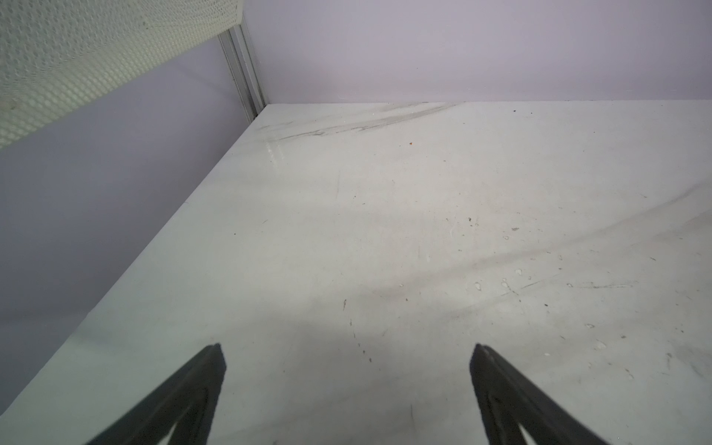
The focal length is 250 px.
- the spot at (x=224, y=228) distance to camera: 24.6 centimeters
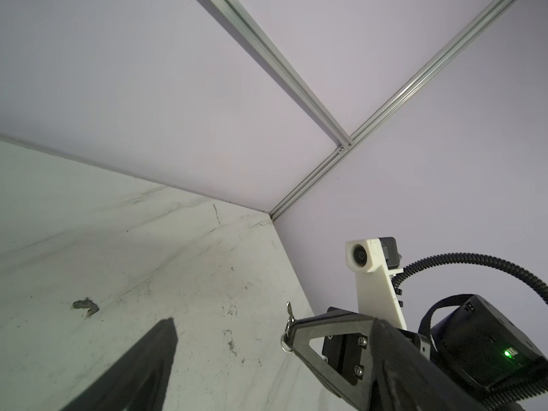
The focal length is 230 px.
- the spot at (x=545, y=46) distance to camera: 54.5 centimeters
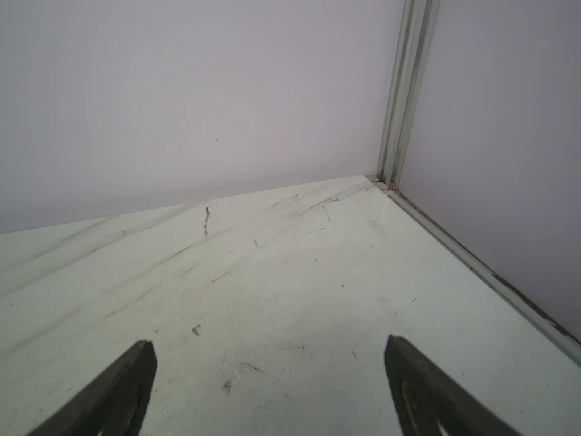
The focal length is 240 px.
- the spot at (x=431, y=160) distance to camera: 37.8 centimeters
